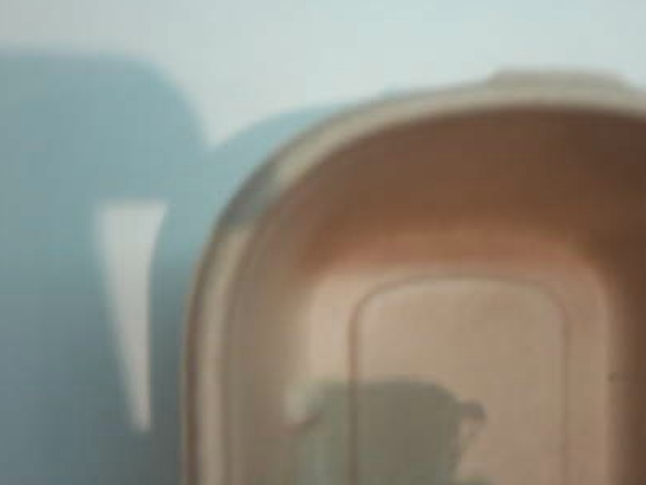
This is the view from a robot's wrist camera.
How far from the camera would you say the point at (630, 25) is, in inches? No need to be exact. 7 in
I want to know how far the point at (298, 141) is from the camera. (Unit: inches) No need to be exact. 6 in
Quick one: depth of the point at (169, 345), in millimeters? 154 mm
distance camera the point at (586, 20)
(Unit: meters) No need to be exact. 0.17 m
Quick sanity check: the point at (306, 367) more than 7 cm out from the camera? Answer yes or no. Yes
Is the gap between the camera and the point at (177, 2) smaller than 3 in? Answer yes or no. No
